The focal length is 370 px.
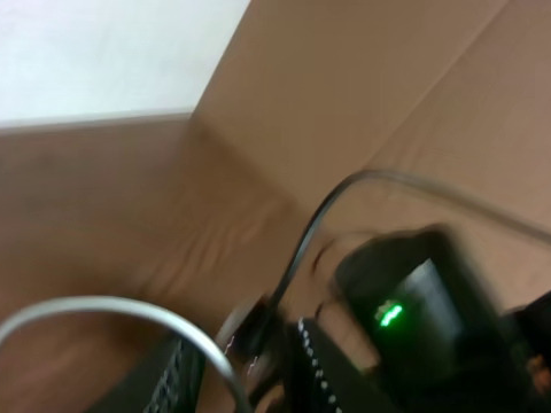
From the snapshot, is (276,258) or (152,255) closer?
(152,255)

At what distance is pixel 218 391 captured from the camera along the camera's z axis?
408 millimetres

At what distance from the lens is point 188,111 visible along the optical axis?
2.989 ft

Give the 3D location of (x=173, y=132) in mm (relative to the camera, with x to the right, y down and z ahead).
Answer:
(-222, -161, 794)

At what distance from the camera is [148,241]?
514 millimetres

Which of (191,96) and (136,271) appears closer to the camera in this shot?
(136,271)

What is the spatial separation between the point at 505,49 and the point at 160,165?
2.051ft

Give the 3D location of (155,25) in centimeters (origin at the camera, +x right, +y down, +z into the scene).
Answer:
(-20.5, -30.9, 61.8)

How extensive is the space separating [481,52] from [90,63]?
65.3 cm

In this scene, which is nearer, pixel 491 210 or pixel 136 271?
pixel 136 271

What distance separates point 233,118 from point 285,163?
0.544ft

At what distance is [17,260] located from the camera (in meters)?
0.376

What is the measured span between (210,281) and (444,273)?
15.86 inches

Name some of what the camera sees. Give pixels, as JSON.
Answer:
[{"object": "white cable", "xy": [86, 304]}]

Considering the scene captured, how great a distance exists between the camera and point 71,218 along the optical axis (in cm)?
46.1

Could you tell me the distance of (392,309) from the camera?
174mm

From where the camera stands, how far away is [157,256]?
1.649 feet

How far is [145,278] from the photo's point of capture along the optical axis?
463 mm
